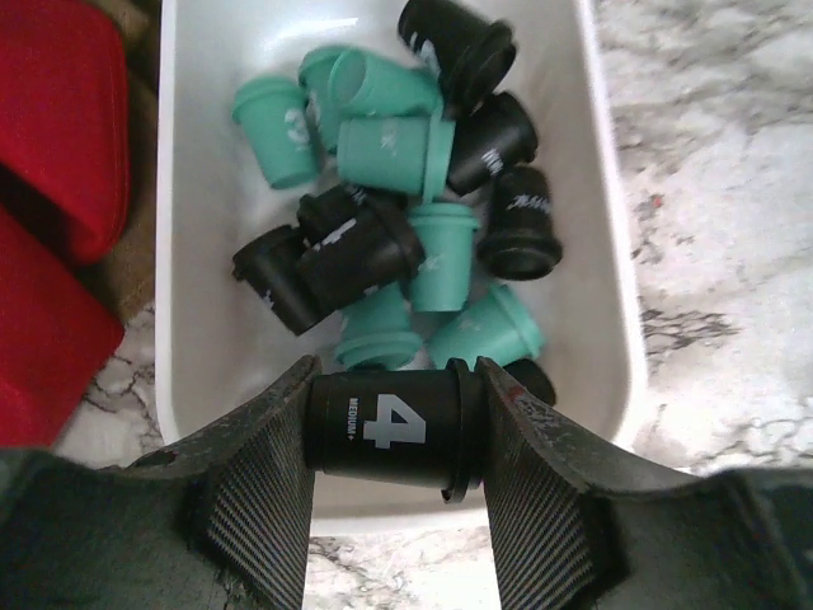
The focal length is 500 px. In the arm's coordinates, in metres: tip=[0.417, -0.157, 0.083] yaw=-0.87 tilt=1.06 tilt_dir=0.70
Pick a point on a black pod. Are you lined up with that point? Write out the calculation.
Black pod: pixel (408, 426)
Spot straight below the gripper: (385, 366)
Offset right in the picture ≈ 0.007 m
Offset up in the picture ≈ -0.016 m
Picture right, in the arm's axes = (cos(yaw), sin(yaw)) = (cos(-0.87), sin(-0.87)) = (0.645, -0.764)
Picture up, in the arm's axes = (-sin(yaw), cos(yaw)) = (0.764, 0.645)
Move = offset right * picture right + offset up * picture up = 0.007 * (0.645, -0.764) + (-0.016) * (0.764, 0.645) = (-0.008, -0.016) m
New position = tip + move = (0.417, -0.157) + (-0.008, -0.016) = (0.409, -0.173) m
Length of the move = sqrt((-0.008)^2 + (-0.016)^2) = 0.018 m
Lined up (within 0.02 m)? 0.018 < 0.02, so yes
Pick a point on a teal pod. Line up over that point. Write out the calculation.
Teal pod: pixel (496, 329)
Spot straight below the gripper: (385, 366)
Offset right in the picture ≈ 0.042 m
Offset up in the picture ≈ 0.017 m
Picture right, in the arm's axes = (cos(yaw), sin(yaw)) = (cos(-0.87), sin(-0.87)) = (0.645, -0.764)
Picture up, in the arm's axes = (-sin(yaw), cos(yaw)) = (0.764, 0.645)
Move = offset right * picture right + offset up * picture up = 0.042 * (0.645, -0.764) + 0.017 * (0.764, 0.645) = (0.040, -0.021) m
New position = tip + move = (0.417, -0.157) + (0.040, -0.021) = (0.457, -0.178) m
Length of the move = sqrt(0.040^2 + (-0.021)^2) = 0.045 m
Lined up already (within 0.02 m)? 0.045 >= 0.02, so no
